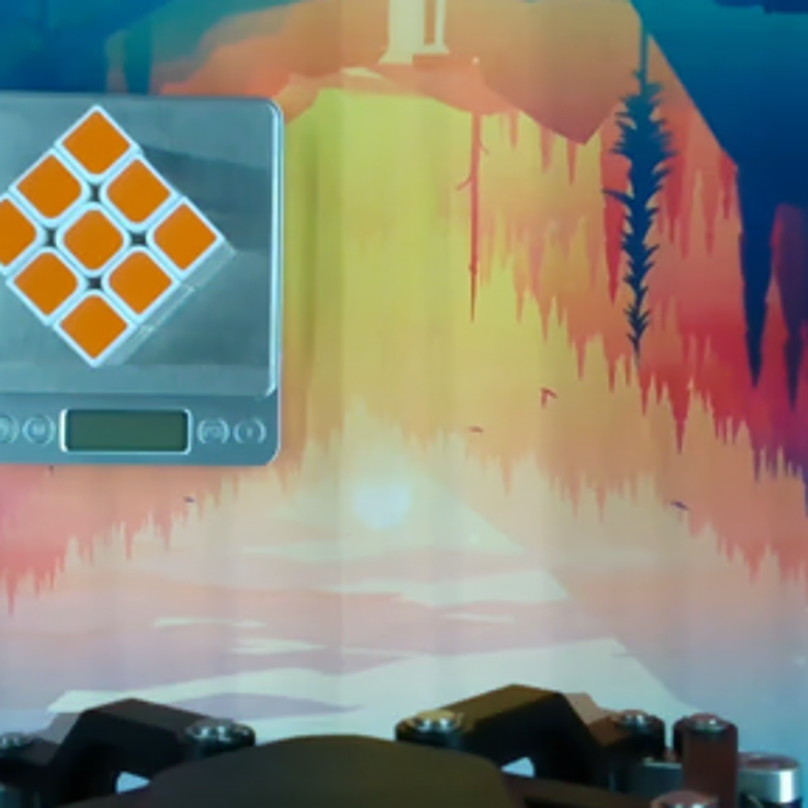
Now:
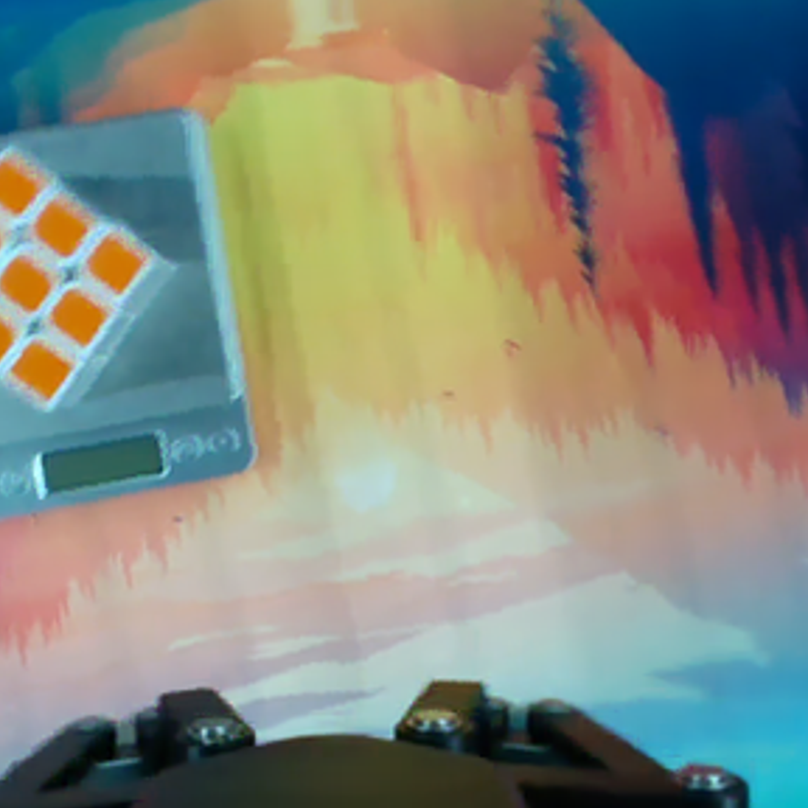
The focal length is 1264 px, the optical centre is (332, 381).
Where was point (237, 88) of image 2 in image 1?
[322, 90]
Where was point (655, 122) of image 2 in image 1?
[726, 201]
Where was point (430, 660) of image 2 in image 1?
[411, 687]
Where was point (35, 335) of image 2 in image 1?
[92, 292]
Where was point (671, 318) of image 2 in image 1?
[708, 396]
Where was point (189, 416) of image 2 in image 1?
[222, 400]
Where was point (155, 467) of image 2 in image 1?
[179, 443]
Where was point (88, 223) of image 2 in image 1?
[162, 194]
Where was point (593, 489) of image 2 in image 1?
[598, 548]
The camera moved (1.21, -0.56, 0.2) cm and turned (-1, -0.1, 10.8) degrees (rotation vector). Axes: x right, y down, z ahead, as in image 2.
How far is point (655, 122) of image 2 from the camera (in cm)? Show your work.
In image 1: (726, 201)
Lens distortion: small
Corrected for the turn = (726, 201) rotated by (1, 0.1, -10.8) degrees = (687, 107)
Disparity in x = 687 − 655 = 32 px
Pixels from centre = 687 − 332 = 355 px
Depth = (focal length × move right − pixels from centre × move ahead) ÷ disparity = (1264 × 1.21 − 355 × 0.2) ÷ 32 = (1529.44 − 71) ÷ 32 = 1458.44 ÷ 32 = 45.6 cm
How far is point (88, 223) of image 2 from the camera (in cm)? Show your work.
In image 1: (162, 194)
Lens distortion: small
Corrected for the turn = (162, 194) rotated by (1, 0.1, -10.8) degrees = (130, 207)
Disparity in x = 130 − 88 = 42 px
Pixels from centre = 130 − 332 = -202 px
Depth = (focal length × move right − pixels from centre × move ahead) ÷ disparity = (1264 × 1.21 − (-202) × 0.2) ÷ 42 = (1529.44 − (-40.4)) ÷ 42 = 1569.84 ÷ 42 = 37.4 cm
